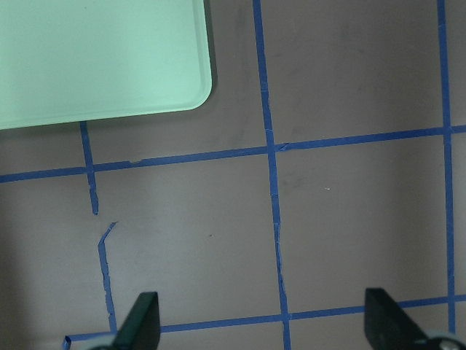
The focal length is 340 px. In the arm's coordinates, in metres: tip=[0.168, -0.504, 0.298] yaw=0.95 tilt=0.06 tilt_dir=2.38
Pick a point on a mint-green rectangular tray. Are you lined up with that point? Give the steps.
Mint-green rectangular tray: at (81, 60)
Going straight down, the gripper lands at: (243, 208)
Offset right in the picture ≈ -0.205 m
Offset up in the picture ≈ 0.197 m
Picture right, in the arm's axes = (cos(yaw), sin(yaw)) = (cos(0.95), sin(0.95)) = (0.582, 0.813)
Picture up, in the arm's axes = (-sin(yaw), cos(yaw)) = (-0.813, 0.582)
Move = offset right × picture right + offset up × picture up = -0.205 × (0.582, 0.813) + 0.197 × (-0.813, 0.582) = (-0.279, -0.052) m
Target = tip + move = (0.168, -0.504) + (-0.279, -0.052) = (-0.111, -0.556) m
Distance to move = √((-0.279)² + (-0.052)²) = 0.284 m
Lined up (within 0.02 m)? 0.284 ≥ 0.02, so no
